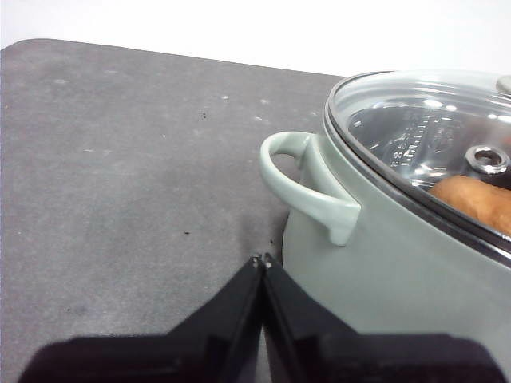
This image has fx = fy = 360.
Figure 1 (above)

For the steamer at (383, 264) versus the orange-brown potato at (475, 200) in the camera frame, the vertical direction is down.
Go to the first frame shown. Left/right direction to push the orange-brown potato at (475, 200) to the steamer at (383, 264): left.
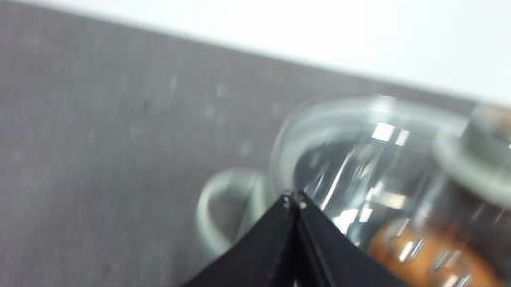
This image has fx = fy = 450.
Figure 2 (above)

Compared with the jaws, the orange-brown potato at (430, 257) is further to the right in the image.
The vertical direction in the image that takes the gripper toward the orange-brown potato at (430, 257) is down.
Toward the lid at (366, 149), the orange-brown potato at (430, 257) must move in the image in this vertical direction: up.
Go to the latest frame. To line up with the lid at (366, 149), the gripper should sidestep right.
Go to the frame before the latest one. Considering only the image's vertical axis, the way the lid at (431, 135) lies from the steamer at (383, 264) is up.
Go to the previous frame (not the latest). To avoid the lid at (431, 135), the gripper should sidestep left.
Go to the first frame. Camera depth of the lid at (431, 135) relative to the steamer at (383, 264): farther.
